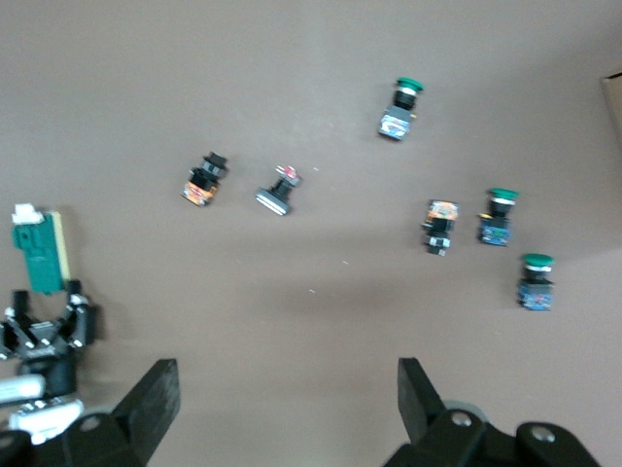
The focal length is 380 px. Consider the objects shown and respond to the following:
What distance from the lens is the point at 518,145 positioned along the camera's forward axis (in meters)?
0.526

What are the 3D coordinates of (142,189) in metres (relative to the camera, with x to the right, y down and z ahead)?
(-0.258, -0.069, 0.564)

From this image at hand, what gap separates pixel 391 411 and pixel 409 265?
0.789 feet

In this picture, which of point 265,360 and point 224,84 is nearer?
point 224,84

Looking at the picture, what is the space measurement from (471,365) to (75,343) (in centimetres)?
60.6

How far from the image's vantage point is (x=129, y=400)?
0.388 feet

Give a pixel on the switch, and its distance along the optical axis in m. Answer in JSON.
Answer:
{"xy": [40, 255], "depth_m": 0.551}

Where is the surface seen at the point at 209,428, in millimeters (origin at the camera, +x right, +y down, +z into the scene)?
(-173, 322, 622)

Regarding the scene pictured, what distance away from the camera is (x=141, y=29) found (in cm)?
52.9

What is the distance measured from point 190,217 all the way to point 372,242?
27.7 centimetres

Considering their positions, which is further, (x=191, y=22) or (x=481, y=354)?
(x=481, y=354)

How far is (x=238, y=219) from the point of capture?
0.563 metres

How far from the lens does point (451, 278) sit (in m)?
0.560

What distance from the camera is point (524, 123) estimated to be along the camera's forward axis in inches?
20.50

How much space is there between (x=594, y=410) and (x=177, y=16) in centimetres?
85.5

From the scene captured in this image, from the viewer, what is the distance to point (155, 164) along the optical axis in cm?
55.7

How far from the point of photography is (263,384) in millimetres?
603

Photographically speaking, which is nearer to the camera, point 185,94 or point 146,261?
point 185,94
